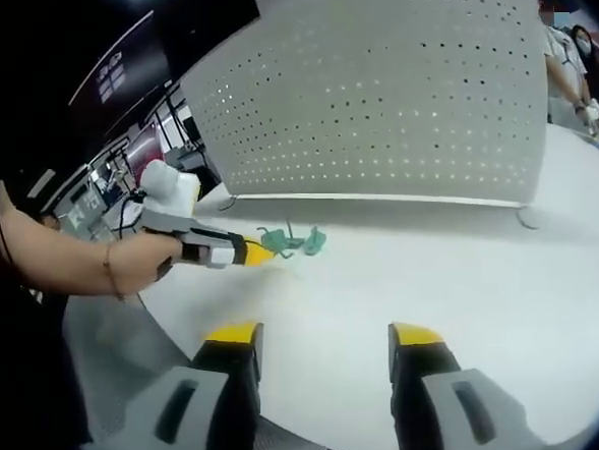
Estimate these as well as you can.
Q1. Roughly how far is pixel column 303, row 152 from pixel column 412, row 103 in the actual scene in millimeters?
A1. 214

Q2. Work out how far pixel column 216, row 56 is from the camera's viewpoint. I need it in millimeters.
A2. 313

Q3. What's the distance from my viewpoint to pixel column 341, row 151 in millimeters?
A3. 348

